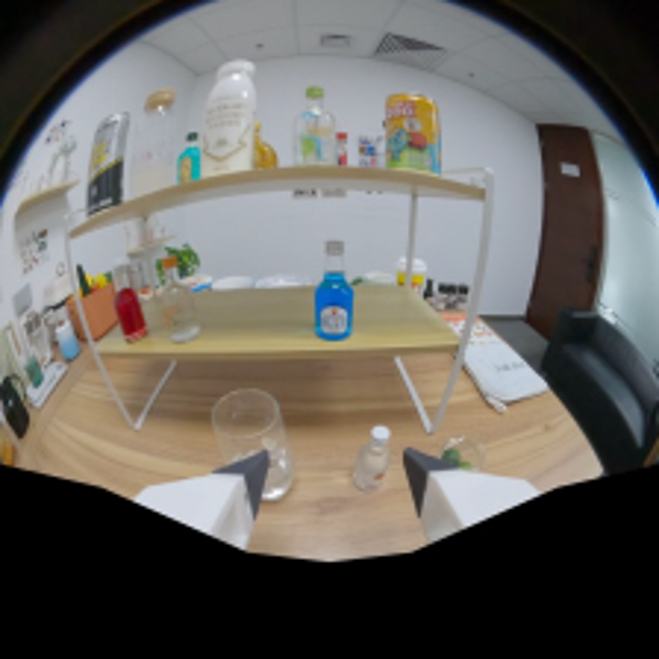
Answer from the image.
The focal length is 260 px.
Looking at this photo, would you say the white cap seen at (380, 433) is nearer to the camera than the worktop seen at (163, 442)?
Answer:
Yes.
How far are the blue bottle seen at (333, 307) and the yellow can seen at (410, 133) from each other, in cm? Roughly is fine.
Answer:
19 cm.
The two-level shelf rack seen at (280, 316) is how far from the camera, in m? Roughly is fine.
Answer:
0.32 m.
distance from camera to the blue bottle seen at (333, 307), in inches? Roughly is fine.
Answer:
10 in.
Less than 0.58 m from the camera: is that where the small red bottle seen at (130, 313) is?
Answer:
Yes.
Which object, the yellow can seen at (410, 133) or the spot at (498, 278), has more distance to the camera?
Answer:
The spot at (498, 278).
